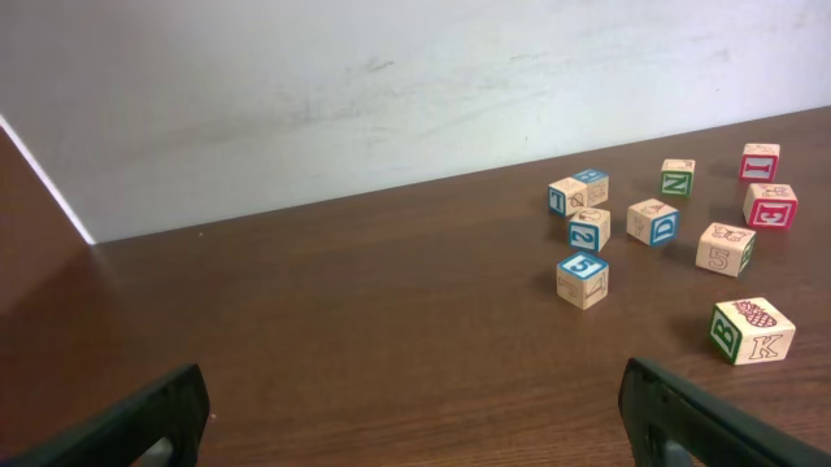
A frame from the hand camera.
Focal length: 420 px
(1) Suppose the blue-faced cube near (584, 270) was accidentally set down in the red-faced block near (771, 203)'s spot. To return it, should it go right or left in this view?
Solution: left
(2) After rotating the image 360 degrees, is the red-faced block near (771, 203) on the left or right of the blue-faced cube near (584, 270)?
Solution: right
